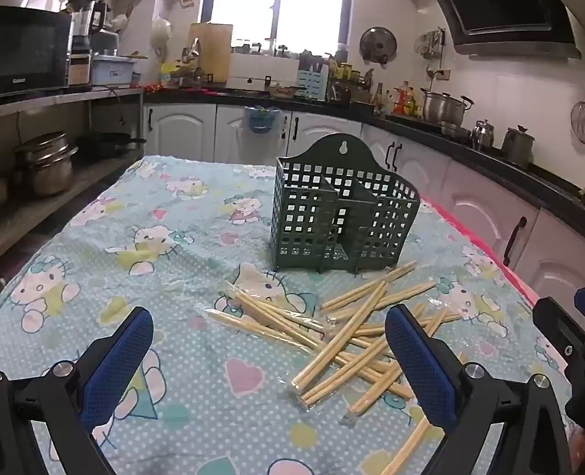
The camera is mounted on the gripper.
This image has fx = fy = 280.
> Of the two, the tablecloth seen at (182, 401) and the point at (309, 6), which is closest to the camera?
The tablecloth seen at (182, 401) is in front.
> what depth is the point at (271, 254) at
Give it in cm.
I'd estimate 36.0 cm.
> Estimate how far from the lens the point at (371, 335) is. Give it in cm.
Roughly 26.1 cm from the viewpoint.
